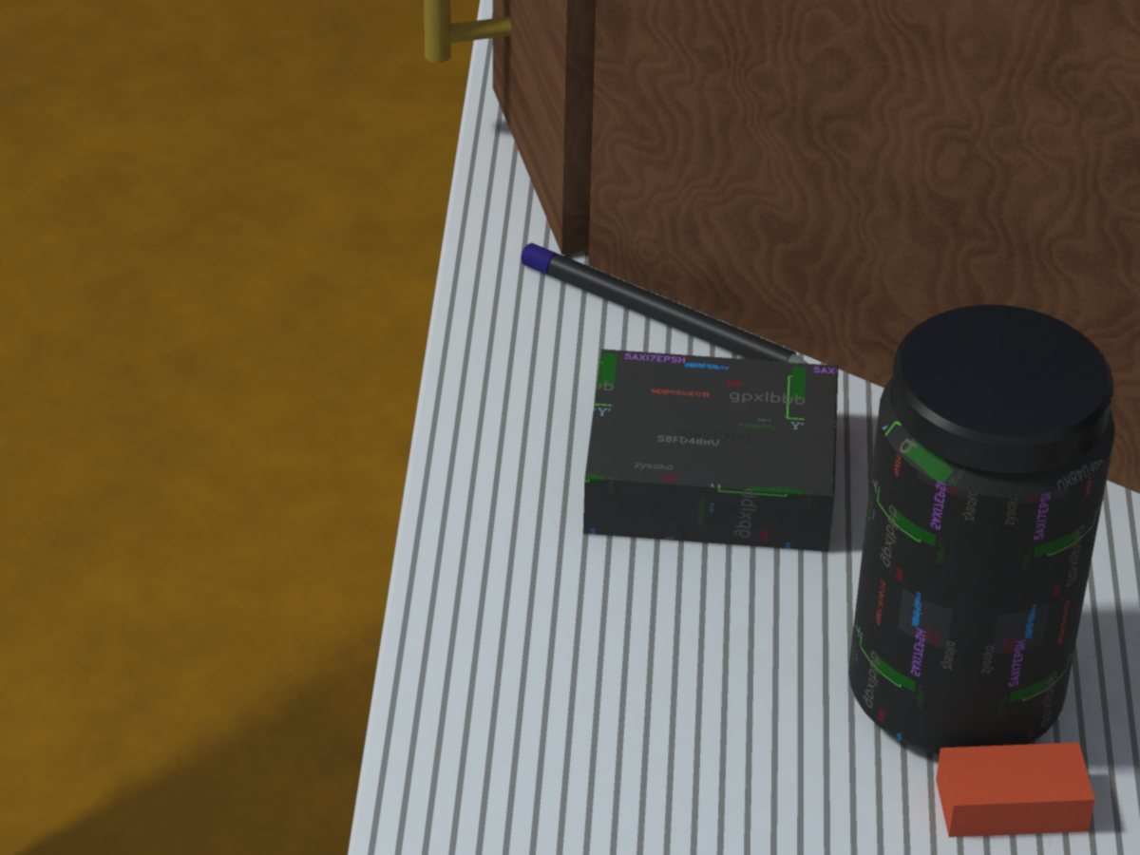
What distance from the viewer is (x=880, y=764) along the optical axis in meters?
0.963

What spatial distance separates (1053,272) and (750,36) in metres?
0.138

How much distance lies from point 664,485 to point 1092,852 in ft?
0.652

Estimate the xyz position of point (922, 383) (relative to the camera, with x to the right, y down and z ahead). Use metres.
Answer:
(0.108, -0.014, 0.891)

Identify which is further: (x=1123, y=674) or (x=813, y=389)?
(x=813, y=389)

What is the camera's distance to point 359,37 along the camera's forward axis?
2614 millimetres

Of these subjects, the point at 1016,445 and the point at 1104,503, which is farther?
the point at 1104,503

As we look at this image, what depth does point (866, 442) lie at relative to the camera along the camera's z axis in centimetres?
108.5

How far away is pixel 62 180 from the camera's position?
244.2cm

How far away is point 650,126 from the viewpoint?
1102mm

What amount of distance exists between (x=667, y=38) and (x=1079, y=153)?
0.543 feet

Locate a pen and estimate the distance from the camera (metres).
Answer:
(655, 306), 1.131 metres

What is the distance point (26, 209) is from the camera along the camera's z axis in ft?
7.911

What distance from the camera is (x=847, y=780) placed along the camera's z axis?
0.957 metres

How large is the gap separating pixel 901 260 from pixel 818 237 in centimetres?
3.5

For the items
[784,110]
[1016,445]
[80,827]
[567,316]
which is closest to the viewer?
[1016,445]

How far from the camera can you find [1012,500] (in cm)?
88.3

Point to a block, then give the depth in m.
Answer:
(1015, 789), 0.935 m

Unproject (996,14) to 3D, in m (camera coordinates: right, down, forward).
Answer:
(0.144, -0.139, 0.983)
